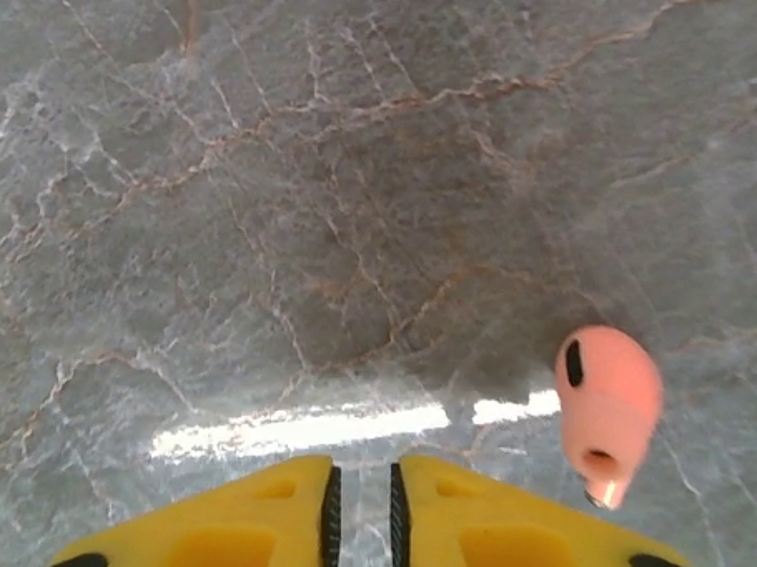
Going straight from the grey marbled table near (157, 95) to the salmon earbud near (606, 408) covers 82 mm.
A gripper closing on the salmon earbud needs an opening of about 14 mm.
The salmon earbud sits 92 mm from the camera.
